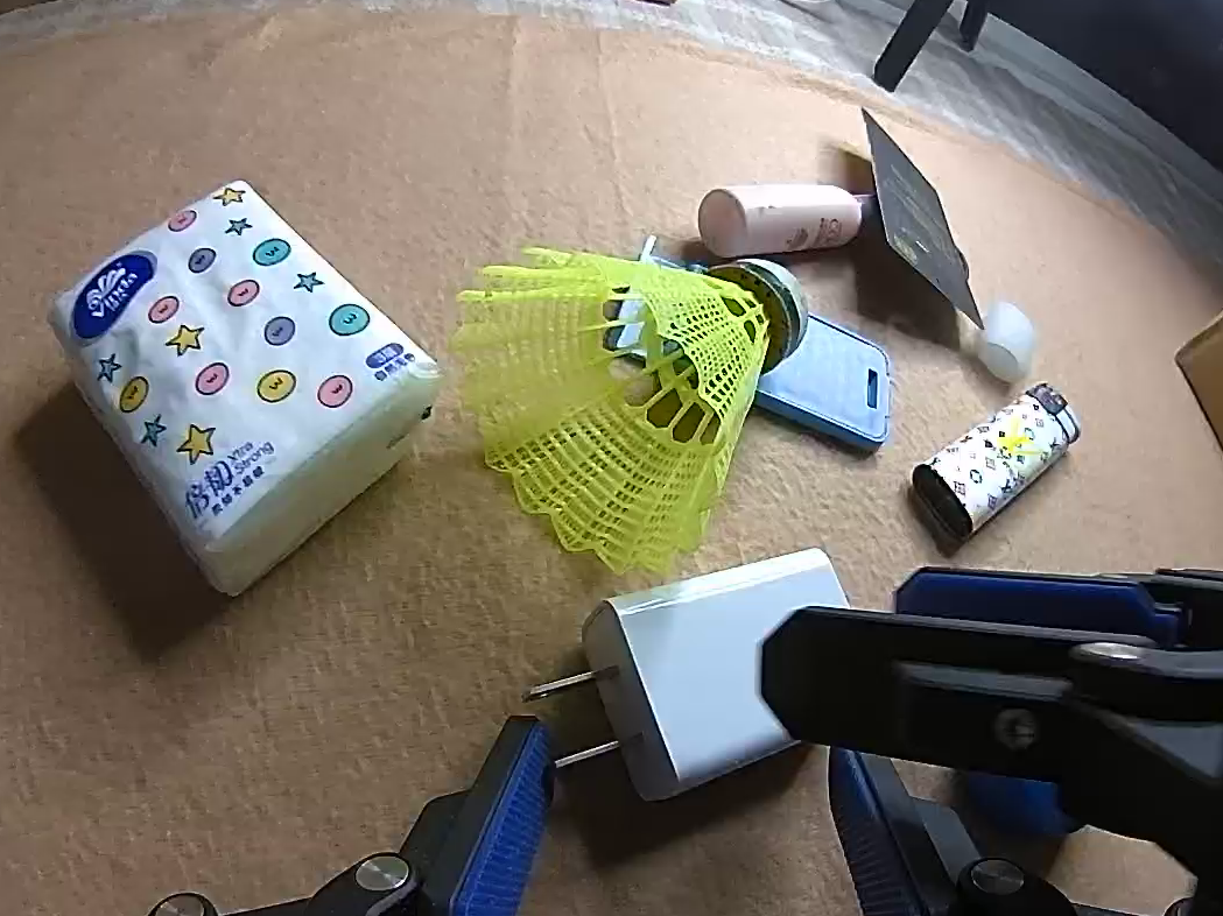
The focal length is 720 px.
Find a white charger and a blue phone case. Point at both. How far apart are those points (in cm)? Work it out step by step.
White charger: at (689, 671), depth: about 11.9 cm
Blue phone case: at (830, 387), depth: about 18.5 cm
Difference across the image: about 7.3 cm
Depth difference = 18.5 - 11.9 = 6.6 cm
Total distance = sqrt(difference across the image^2 + depth difference^2) = sqrt(7.3^2 + 6.6^2) = 9.8 cm
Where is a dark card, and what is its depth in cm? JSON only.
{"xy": [915, 230], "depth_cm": 21.7}
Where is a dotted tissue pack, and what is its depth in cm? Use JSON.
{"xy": [240, 374], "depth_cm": 10.3}
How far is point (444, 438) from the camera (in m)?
0.144
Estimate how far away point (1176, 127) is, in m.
0.515
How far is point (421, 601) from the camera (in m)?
0.130
